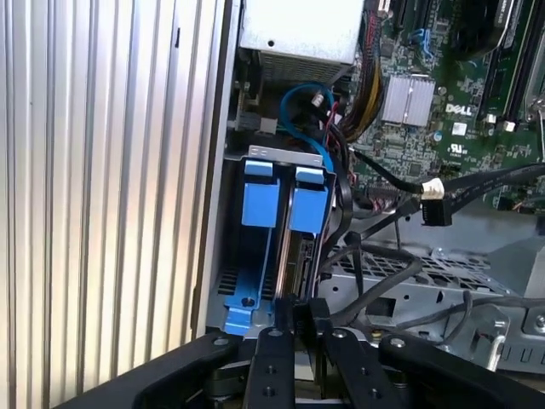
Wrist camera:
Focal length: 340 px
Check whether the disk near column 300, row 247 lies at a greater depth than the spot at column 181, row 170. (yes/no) No
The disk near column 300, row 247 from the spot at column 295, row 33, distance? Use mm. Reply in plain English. Taking depth into account, the disk near column 300, row 247 and the spot at column 295, row 33 are 123 mm apart.
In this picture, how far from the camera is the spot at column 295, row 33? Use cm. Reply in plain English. Along the camera's viewing axis, the spot at column 295, row 33 is 17.6 cm out.
